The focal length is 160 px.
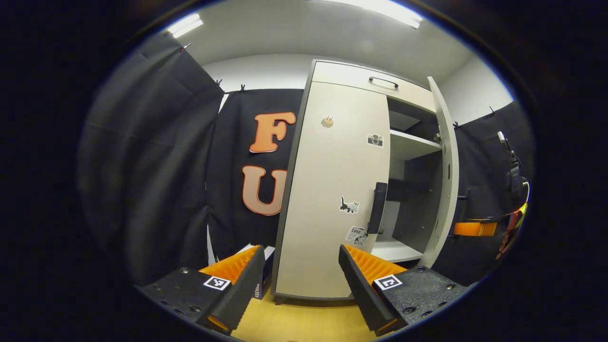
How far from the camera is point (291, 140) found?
0.90 metres

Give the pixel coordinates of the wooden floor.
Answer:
(304, 323)

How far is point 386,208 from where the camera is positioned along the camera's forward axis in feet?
2.10

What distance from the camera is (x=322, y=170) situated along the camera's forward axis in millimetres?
378

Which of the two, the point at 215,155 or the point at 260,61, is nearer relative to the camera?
the point at 215,155

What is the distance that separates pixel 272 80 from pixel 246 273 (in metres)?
1.35

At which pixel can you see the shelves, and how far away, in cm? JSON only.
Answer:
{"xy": [411, 145], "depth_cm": 43.1}

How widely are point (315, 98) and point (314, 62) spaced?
23.0 cm

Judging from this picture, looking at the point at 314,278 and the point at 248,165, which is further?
the point at 248,165

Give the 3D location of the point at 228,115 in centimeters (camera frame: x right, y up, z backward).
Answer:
(-55.7, 49.1, -95.1)

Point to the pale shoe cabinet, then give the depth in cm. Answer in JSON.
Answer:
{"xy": [332, 85], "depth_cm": 40.9}

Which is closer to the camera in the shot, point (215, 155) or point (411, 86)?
point (411, 86)

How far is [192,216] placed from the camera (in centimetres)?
72.4

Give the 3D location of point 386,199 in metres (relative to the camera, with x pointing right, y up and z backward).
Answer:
(0.400, -0.142, -0.640)

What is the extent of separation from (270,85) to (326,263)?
1.32 meters

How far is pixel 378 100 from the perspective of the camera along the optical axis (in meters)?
0.39

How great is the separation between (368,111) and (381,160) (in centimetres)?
17.2

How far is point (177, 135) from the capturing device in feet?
1.87

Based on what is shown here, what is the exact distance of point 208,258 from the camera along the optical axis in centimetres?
82.2

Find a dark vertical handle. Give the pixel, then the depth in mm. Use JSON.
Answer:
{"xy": [378, 207], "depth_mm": 323}

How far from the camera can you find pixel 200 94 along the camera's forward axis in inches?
25.80
